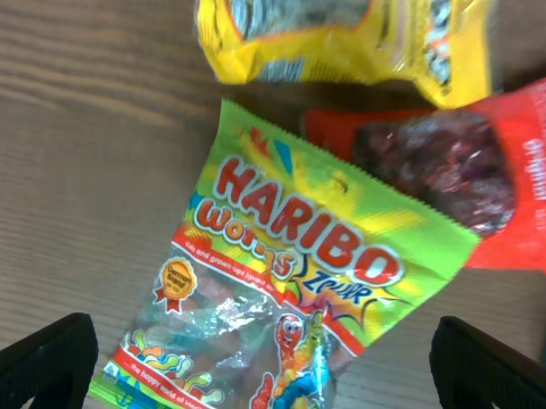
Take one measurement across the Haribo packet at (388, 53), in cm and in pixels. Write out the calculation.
Physical size: about 14.4 cm
Edges: (205, 53), (489, 53)
Apparent size = 489 - 205 = 284 px
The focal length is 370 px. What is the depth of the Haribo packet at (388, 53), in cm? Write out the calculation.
Depth = focal length * physical size / apparent size = 370 * 14.4 / 284 = 18.8 cm
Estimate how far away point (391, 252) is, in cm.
17.6
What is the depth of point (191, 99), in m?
0.23
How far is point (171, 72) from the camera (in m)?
0.23
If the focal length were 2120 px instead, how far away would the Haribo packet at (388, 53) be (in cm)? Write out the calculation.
Depth = focal length * physical size / apparent size = 2120 * 14.4 / 284 = 107.5 cm
